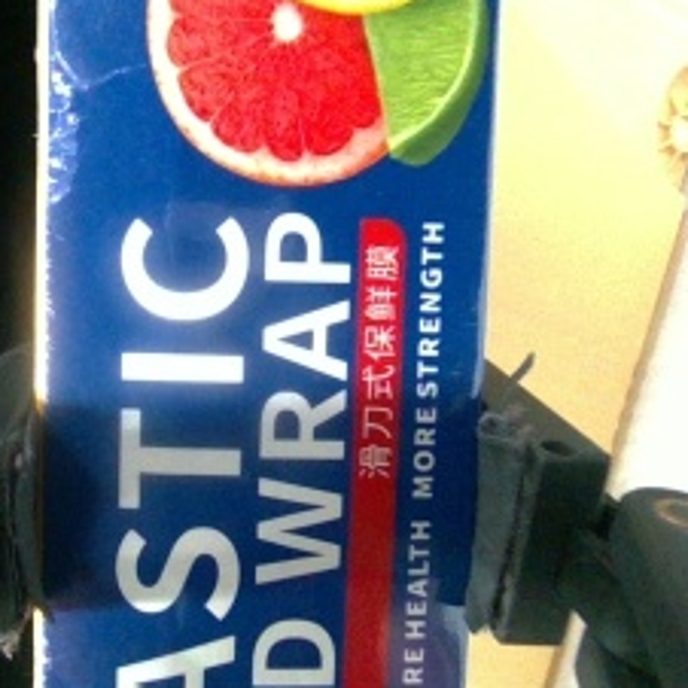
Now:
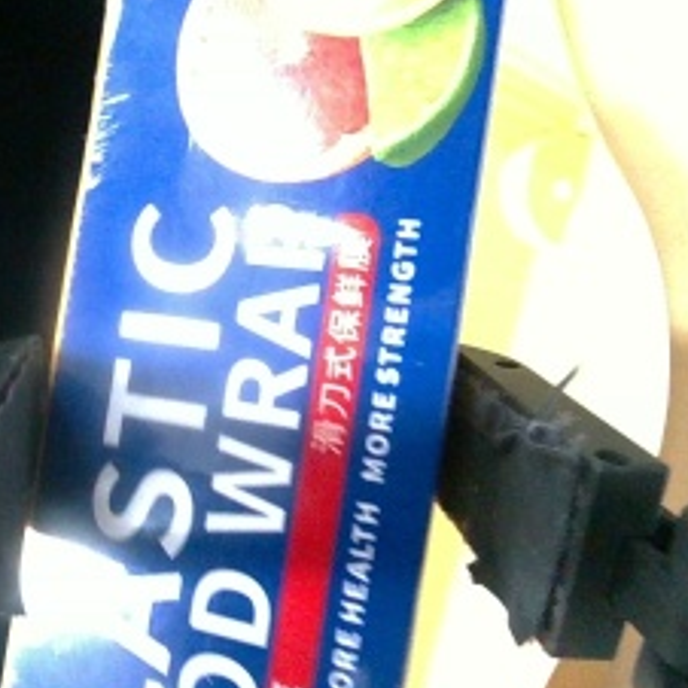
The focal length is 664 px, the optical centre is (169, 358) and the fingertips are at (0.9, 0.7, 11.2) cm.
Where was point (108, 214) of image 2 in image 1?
[84, 235]
